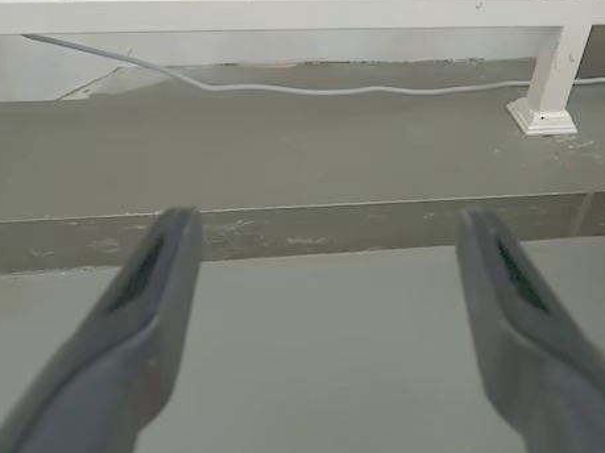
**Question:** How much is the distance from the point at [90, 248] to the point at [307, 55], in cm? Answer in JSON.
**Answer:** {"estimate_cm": 46.9}

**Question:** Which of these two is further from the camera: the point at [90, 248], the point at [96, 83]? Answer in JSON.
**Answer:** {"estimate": "point at [96, 83]"}

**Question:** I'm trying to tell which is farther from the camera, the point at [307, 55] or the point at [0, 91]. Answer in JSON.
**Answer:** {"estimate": "point at [307, 55]"}

